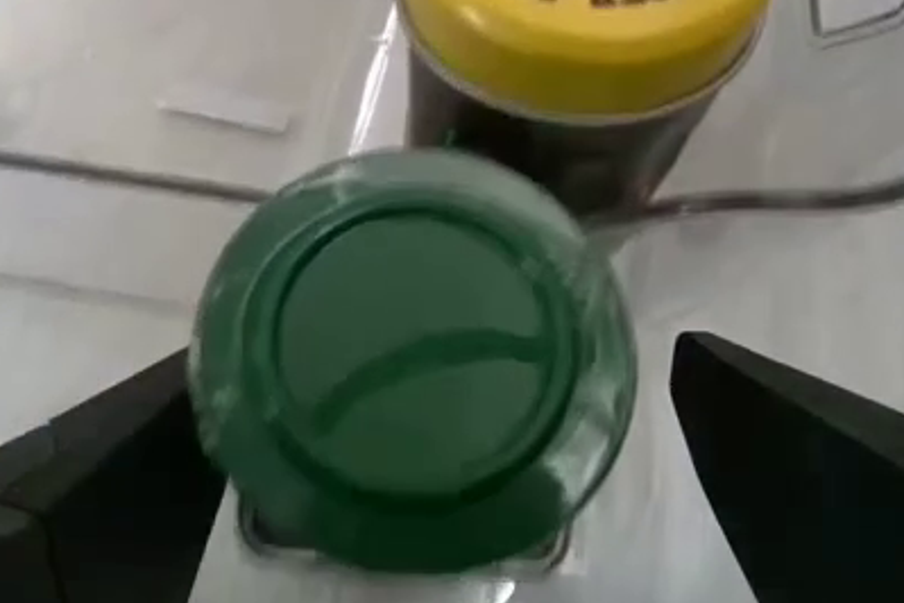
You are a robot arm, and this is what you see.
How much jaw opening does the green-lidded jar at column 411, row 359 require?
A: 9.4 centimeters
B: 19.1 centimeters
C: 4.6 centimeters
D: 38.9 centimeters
C
